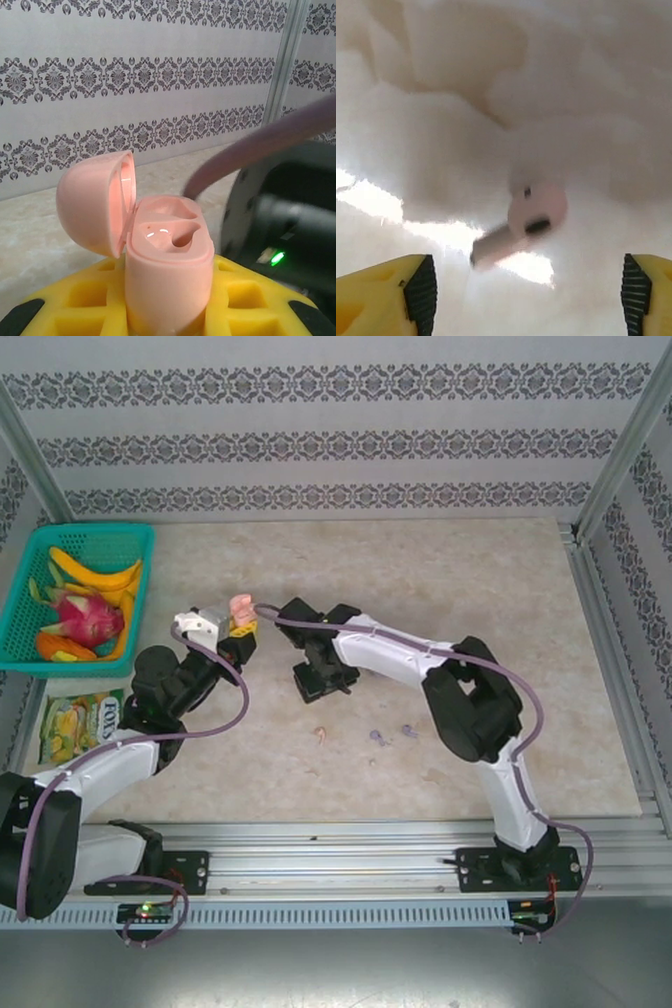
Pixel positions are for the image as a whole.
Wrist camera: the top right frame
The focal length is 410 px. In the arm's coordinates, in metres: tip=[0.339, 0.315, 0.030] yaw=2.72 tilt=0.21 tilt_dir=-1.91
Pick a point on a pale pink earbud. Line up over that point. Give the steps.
Pale pink earbud: pixel (527, 221)
Going straight down, the gripper lands at: (531, 232)
Gap right in the image ≈ 0.000 m
Gap up in the image ≈ 0.003 m
Image right, in the arm's axes = (cos(yaw), sin(yaw)) = (cos(2.72), sin(2.72)) = (-0.912, 0.409)
Image up, in the arm's axes = (-sin(yaw), cos(yaw)) = (-0.409, -0.912)
Move = gap right × image right + gap up × image up = 0.000 × (-0.912, 0.409) + 0.003 × (-0.409, -0.912) = (-0.001, -0.003) m
Target = tip + move = (0.339, 0.315) + (-0.001, -0.003) = (0.338, 0.312) m
Distance to move = √((-0.001)² + (-0.003)²) = 0.003 m
Already lined up (within 0.02 m)? 0.003 < 0.02, so yes
